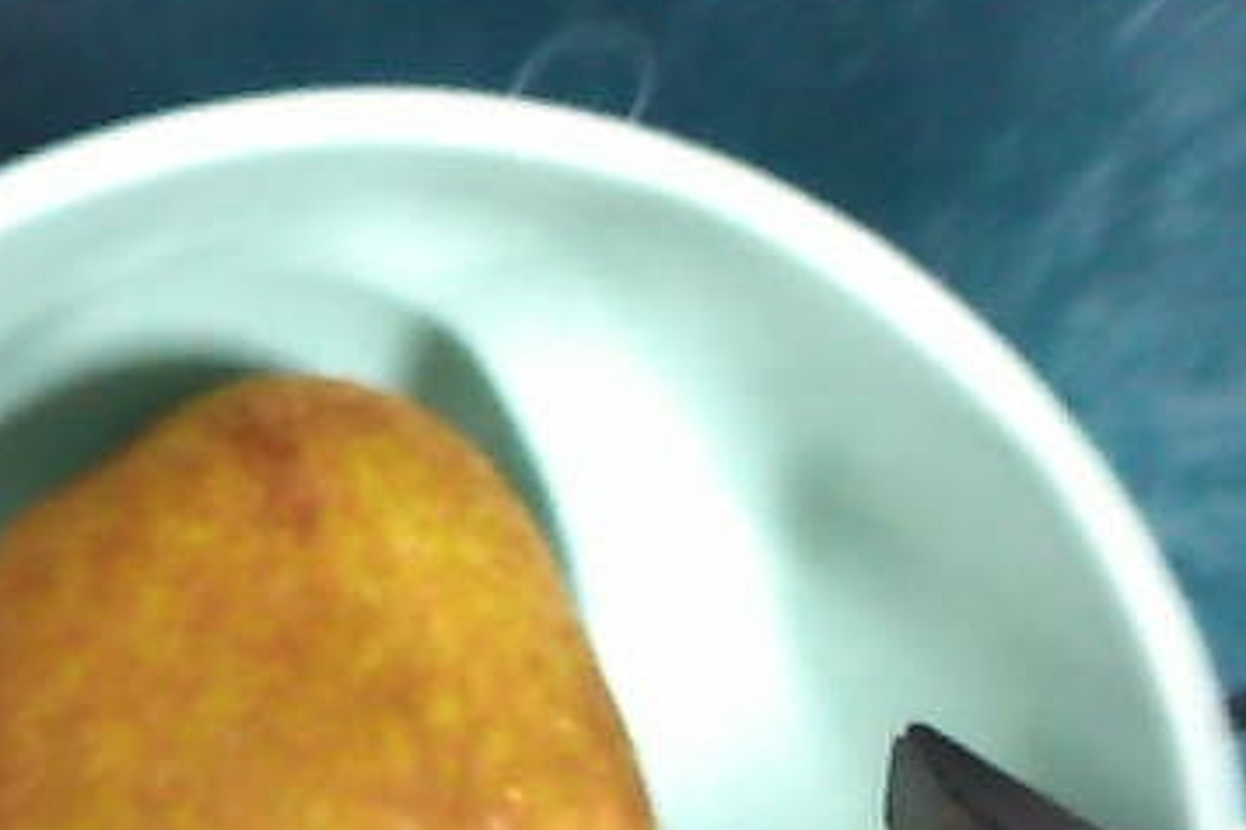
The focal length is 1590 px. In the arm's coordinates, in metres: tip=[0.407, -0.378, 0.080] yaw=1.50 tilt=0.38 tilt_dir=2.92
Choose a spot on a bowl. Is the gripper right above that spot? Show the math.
Bowl: pixel (827, 516)
Going straight down, the gripper lands at: (420, 779)
Gap right in the image: about 0.042 m
Gap up in the image: about 0.018 m
Image right, in the arm's axes = (cos(yaw), sin(yaw)) = (cos(1.50), sin(1.50)) = (0.071, 0.997)
Image up, in the arm's axes = (-sin(yaw), cos(yaw)) = (-0.997, 0.071)
Move = gap right * image right + gap up * image up = 0.042 * (0.071, 0.997) + 0.018 * (-0.997, 0.071) = (-0.015, 0.043) m
Target = tip + move = (0.407, -0.378) + (-0.015, 0.043) = (0.392, -0.335) m
Length of the move = sqrt((-0.015)^2 + 0.043^2) = 0.046 m
Lined up (within 0.02 m)? 0.046 >= 0.02, so no
